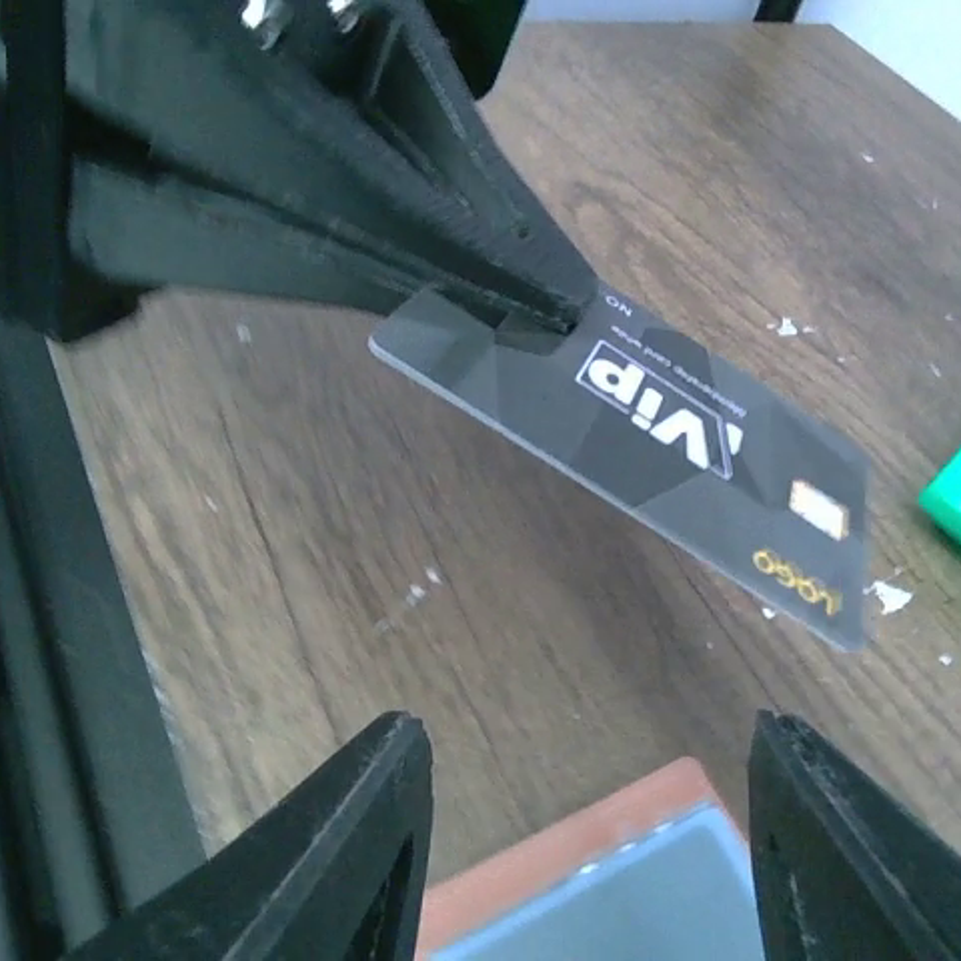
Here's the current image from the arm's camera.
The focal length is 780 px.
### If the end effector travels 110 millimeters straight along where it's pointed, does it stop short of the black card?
Nope.

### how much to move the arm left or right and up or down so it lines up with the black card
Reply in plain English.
The offset is 5 millimeters to the right and 30 millimeters up.

